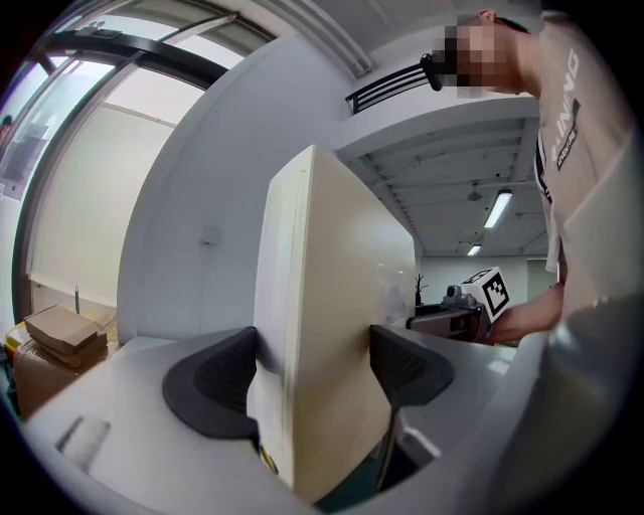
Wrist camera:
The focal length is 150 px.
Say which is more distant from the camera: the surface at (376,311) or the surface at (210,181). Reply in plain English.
Of the surface at (376,311) and the surface at (210,181), the one with the larger depth is the surface at (210,181).

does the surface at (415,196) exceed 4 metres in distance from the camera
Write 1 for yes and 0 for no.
0

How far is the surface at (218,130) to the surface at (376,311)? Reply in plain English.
The distance of the surface at (218,130) from the surface at (376,311) is about 1.067 metres.

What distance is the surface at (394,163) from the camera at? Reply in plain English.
Measured from the camera, the surface at (394,163) is 1.700 metres away.

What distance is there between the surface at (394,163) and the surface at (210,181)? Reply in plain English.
The distance separating the surface at (394,163) and the surface at (210,181) is roughly 2.049 metres.

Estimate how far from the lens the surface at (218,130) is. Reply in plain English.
In camera coordinates, the surface at (218,130) has a depth of 0.593 metres.

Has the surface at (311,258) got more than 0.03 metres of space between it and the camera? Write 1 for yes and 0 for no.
1

